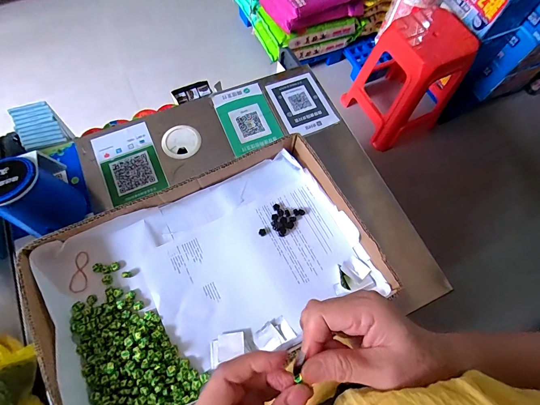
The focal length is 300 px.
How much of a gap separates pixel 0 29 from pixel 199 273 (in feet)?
7.695

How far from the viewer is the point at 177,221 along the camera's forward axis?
1.565ft

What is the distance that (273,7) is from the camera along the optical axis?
1452mm

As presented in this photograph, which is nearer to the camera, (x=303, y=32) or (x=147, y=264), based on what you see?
(x=147, y=264)

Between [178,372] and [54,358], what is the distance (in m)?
0.145

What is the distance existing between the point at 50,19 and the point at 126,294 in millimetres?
2264

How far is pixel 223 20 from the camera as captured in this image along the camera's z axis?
6.233 ft

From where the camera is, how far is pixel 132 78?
1664mm

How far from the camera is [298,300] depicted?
1.425ft

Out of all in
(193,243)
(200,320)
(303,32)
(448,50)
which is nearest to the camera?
(200,320)

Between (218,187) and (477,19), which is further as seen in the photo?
(477,19)

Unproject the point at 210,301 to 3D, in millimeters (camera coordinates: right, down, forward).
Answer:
(-86, 143, 433)

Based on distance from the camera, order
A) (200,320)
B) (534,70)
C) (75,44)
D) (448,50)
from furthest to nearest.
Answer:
(75,44)
(534,70)
(448,50)
(200,320)

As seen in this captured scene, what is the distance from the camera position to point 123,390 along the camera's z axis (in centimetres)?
37.0

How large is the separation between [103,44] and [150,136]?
1.734 meters

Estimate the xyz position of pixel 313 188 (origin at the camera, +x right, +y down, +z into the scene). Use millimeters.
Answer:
(72, -24, 497)

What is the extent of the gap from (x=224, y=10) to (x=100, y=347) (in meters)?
2.056

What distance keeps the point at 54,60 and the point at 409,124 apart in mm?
2009

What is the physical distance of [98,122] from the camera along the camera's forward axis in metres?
1.479

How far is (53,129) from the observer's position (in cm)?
55.1

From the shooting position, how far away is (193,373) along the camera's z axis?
39.1 centimetres

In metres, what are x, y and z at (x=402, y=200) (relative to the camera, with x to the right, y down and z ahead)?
(0.924, -0.013, 2.082)

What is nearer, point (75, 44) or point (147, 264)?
point (147, 264)
